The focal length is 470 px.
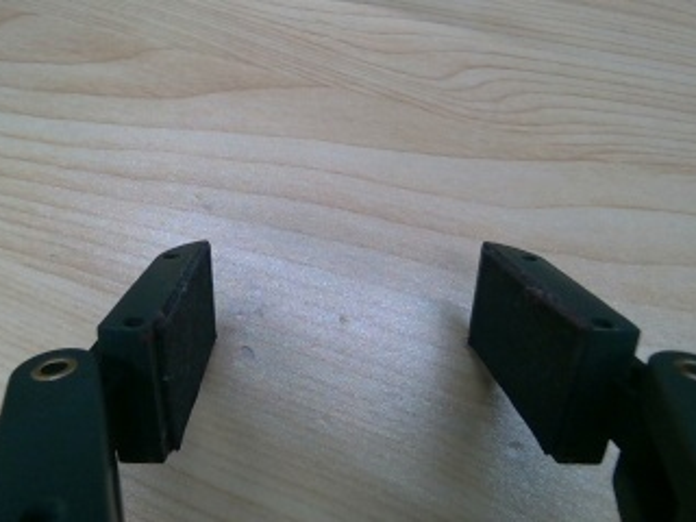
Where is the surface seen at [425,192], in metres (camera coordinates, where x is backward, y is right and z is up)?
(-0.127, 0.020, 0.018)

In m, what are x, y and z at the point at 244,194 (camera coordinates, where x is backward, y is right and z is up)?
(-0.122, -0.027, 0.017)

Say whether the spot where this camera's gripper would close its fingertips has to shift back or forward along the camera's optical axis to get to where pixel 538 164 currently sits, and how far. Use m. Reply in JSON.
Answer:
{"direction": "forward", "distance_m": 0.022}

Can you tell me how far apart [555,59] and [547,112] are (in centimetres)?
2.5

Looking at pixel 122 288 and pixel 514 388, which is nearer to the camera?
pixel 514 388

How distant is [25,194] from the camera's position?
0.385 ft

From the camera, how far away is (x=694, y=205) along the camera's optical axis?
132 millimetres

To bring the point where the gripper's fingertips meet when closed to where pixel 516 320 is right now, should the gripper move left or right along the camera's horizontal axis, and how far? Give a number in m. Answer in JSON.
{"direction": "right", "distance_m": 0.029}

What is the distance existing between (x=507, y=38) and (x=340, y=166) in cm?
8.0

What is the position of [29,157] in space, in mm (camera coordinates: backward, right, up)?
(-123, -88, 29)

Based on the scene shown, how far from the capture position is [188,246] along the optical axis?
85mm

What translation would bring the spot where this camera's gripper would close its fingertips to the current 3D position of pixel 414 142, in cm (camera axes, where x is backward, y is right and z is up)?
(-2.3, 2.0, 4.0)

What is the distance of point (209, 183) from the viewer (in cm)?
12.3

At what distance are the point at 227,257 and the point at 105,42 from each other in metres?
0.094

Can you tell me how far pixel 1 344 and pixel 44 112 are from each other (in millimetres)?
72

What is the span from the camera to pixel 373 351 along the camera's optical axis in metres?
0.105

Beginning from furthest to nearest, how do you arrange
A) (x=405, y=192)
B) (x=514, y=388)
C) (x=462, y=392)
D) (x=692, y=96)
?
(x=692, y=96)
(x=405, y=192)
(x=462, y=392)
(x=514, y=388)

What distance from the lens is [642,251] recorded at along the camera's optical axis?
4.86 inches

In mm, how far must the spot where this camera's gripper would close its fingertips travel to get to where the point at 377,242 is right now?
15

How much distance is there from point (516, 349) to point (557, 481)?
34 millimetres

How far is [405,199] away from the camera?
12.6 centimetres

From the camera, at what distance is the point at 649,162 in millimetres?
139

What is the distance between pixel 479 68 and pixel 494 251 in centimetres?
9.0

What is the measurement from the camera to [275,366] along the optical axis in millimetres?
101

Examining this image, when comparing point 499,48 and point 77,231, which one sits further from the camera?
point 499,48

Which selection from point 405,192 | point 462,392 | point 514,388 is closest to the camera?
point 514,388
